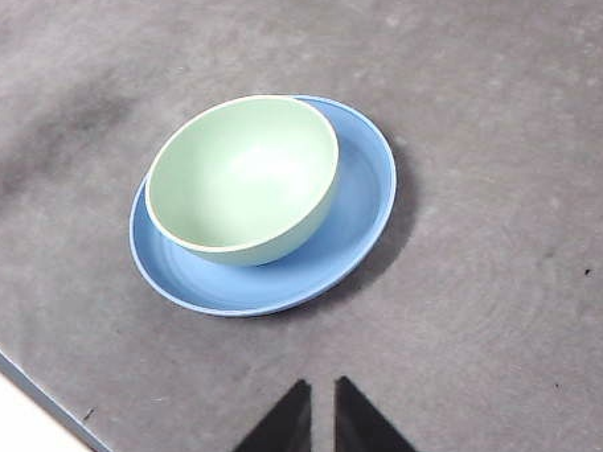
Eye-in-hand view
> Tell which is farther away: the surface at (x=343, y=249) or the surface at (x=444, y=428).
the surface at (x=343, y=249)
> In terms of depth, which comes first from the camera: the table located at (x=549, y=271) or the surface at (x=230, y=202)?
The table located at (x=549, y=271) is closer to the camera.
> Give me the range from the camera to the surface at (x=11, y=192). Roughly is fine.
That's 54 cm.
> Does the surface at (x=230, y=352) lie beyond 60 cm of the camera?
no
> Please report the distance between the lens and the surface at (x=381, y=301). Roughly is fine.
38 cm or so.
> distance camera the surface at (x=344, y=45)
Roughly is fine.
I'd say 55 cm.
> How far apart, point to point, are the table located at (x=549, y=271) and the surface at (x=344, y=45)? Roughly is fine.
That's roughly 29 cm.
